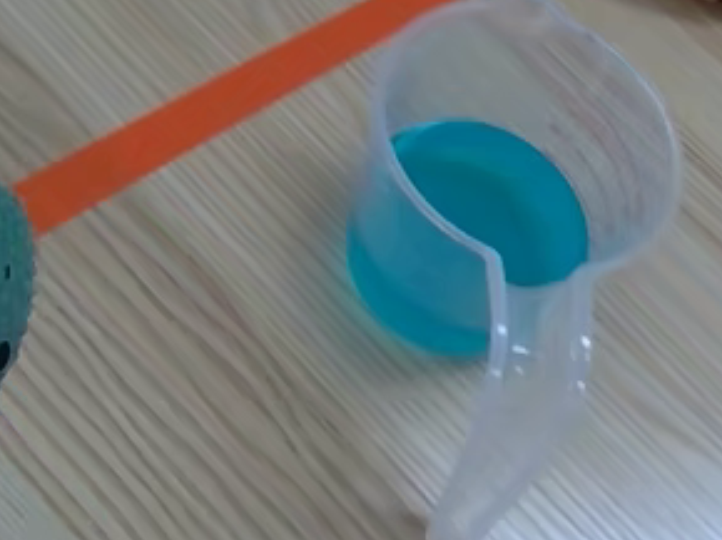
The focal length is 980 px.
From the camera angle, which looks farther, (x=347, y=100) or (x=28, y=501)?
(x=347, y=100)

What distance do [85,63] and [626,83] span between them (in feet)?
0.614

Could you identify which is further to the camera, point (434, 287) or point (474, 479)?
point (434, 287)

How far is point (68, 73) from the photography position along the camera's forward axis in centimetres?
35.0

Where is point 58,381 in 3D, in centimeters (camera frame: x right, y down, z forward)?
(-8.6, 3.2, 30.0)

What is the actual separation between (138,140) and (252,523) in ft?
0.441

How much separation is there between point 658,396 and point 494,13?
147 millimetres

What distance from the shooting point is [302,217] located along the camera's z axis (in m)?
0.342

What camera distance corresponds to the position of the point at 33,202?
324 mm

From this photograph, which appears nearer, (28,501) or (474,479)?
(474,479)

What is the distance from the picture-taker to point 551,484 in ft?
1.034

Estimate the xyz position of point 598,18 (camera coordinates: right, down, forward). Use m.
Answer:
(0.106, -0.113, 0.422)

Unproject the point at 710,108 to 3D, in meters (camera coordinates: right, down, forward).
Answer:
(0.154, -0.071, 0.412)

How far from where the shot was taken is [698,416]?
1.109 feet

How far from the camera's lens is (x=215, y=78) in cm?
36.2

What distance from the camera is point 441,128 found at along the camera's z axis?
0.329 m

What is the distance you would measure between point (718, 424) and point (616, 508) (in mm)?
54

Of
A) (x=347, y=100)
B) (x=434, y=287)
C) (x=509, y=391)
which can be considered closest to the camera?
(x=509, y=391)

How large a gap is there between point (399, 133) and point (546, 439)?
119 mm

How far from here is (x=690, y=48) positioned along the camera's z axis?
1.399 feet

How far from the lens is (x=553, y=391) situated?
24.2 centimetres

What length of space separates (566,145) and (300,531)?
0.148 metres

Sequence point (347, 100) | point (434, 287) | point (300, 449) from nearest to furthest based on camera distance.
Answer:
point (434, 287) → point (300, 449) → point (347, 100)
